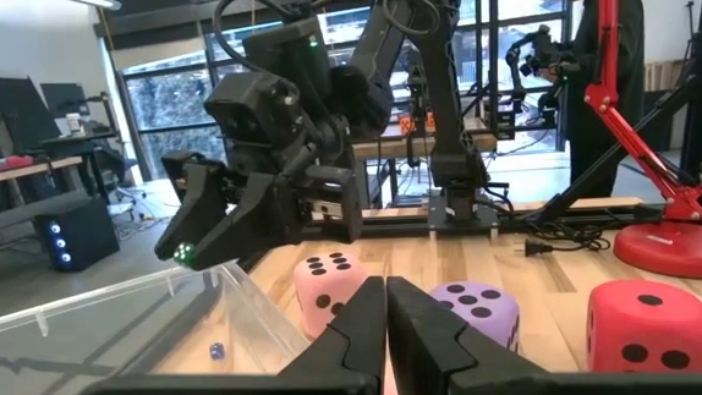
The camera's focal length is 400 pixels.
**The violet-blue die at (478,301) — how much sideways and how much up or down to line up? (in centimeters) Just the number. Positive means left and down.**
[-10.3, 13.2]

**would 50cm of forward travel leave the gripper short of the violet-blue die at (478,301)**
no

